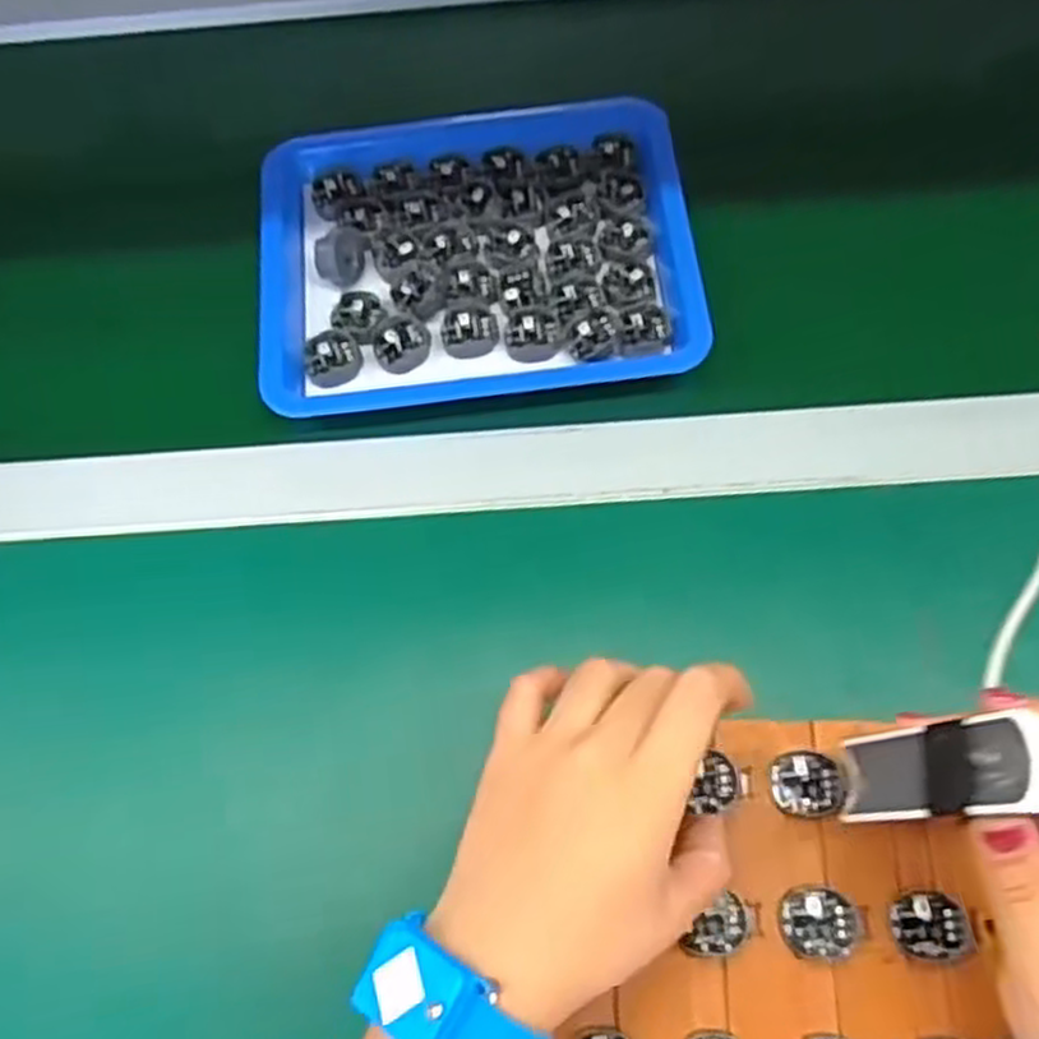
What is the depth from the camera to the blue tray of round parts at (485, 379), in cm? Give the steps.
Edge pixels: (257, 282), (690, 230)
True size across the line of sight ≈ 23.0 cm
Size in the image = √((690 − 257)² + (282 − 230)²) = 436 px
Focal length ≈ 930 px
Depth = focal length × true size ÷ size in the image = 930 × 23.0 ÷ 436 = 49.1 cm
